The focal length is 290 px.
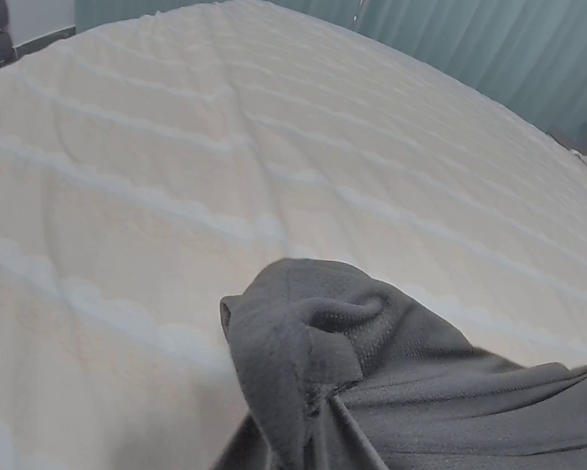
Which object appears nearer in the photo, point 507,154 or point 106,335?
point 106,335

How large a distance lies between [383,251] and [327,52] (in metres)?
0.53

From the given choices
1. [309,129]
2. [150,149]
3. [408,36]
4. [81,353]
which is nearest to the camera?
[81,353]

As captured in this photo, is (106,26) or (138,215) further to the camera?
(106,26)

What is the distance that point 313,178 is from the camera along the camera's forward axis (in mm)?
222

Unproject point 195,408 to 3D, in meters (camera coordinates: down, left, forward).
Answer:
(0.070, 0.040, 0.102)

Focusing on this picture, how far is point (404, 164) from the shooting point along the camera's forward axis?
0.952ft

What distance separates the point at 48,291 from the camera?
4.29 inches

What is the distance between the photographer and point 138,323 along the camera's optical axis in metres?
0.12

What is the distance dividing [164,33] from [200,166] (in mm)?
343

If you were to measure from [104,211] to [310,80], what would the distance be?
344 mm

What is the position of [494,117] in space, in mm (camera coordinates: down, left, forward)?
(-347, -591, 706)

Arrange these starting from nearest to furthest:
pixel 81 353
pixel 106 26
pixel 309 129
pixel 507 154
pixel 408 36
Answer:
1. pixel 81 353
2. pixel 309 129
3. pixel 106 26
4. pixel 507 154
5. pixel 408 36

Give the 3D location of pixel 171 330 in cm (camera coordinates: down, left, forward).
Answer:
(4.3, 5.5, 12.1)

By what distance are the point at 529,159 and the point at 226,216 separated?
0.71m

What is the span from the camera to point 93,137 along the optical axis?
0.616 feet

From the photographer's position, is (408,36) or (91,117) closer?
(91,117)

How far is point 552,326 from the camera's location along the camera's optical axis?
0.20 metres

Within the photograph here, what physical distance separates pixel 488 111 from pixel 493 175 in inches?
21.54

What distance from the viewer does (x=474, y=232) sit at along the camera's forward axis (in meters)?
0.25

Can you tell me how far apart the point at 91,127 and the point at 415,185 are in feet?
0.97

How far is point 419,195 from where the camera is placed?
259mm

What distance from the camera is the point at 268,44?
0.48 m
